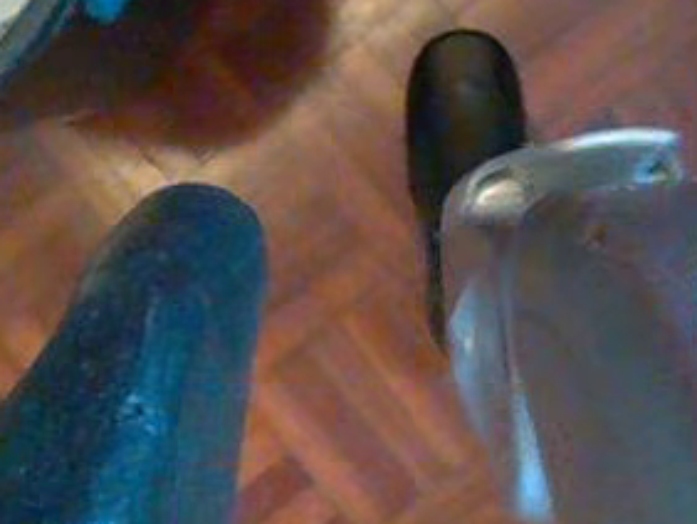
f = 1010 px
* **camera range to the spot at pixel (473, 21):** 59.3 centimetres
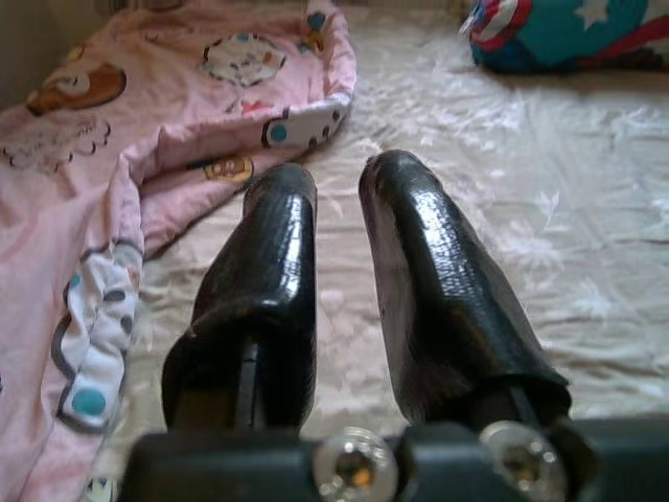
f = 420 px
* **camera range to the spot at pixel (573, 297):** 50.0 centimetres
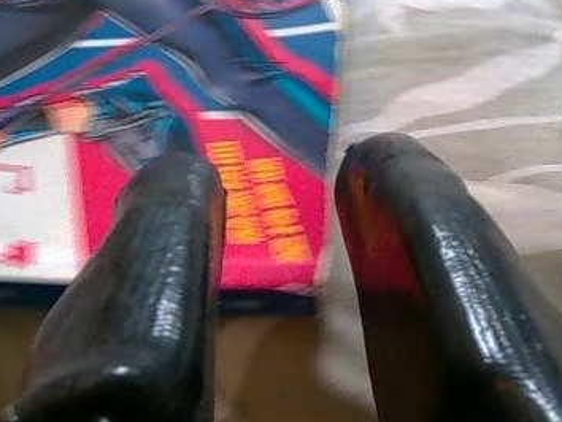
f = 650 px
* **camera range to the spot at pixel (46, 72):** 16.5 centimetres
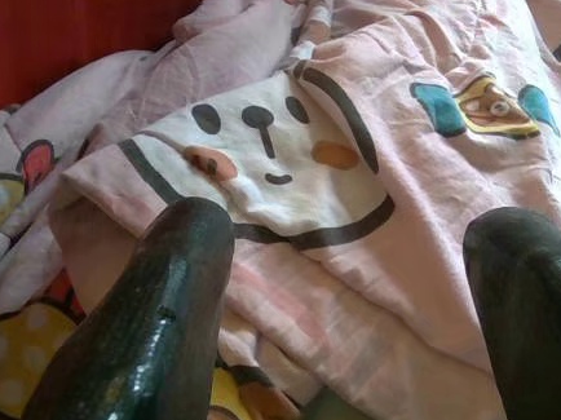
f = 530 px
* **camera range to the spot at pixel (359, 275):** 28.1 centimetres
